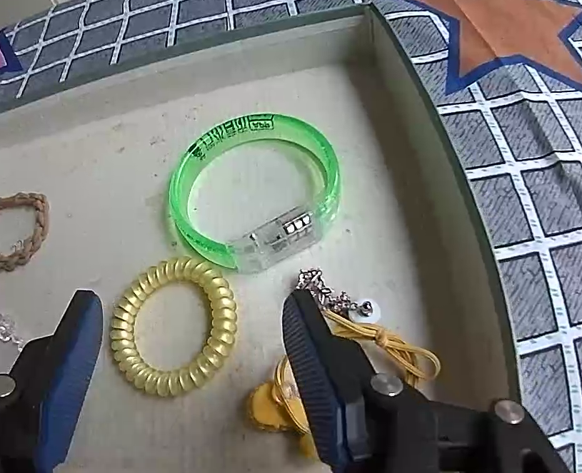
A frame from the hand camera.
closer: the surface at (x=161, y=207) or the surface at (x=92, y=408)	the surface at (x=92, y=408)
closer: the surface at (x=403, y=312) or the surface at (x=291, y=62)	the surface at (x=403, y=312)
closer: the surface at (x=11, y=155) or the surface at (x=125, y=269)	the surface at (x=125, y=269)
depth of the surface at (x=291, y=143)	8.1 inches
spatial distance the surface at (x=291, y=62) to the surface at (x=92, y=408)	7.6 inches
